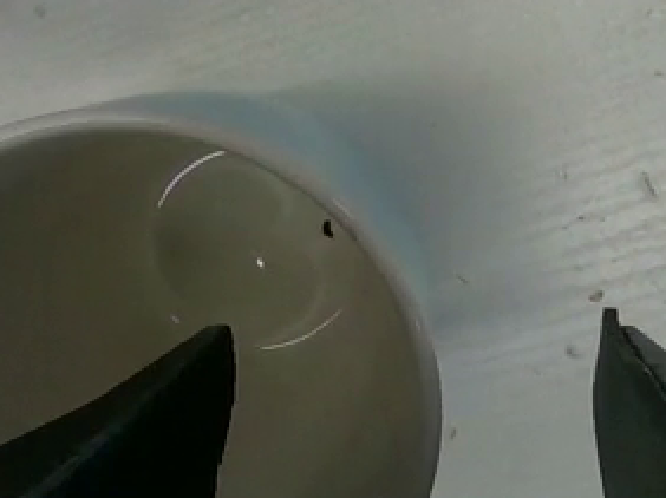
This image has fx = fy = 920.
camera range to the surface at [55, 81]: 0.225 metres
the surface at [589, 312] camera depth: 0.224 metres
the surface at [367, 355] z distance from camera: 0.210 metres
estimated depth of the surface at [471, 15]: 0.211 metres
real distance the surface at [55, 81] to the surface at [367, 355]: 0.097 metres
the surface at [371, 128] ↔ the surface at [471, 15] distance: 0.035 metres
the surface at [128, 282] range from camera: 0.213 metres
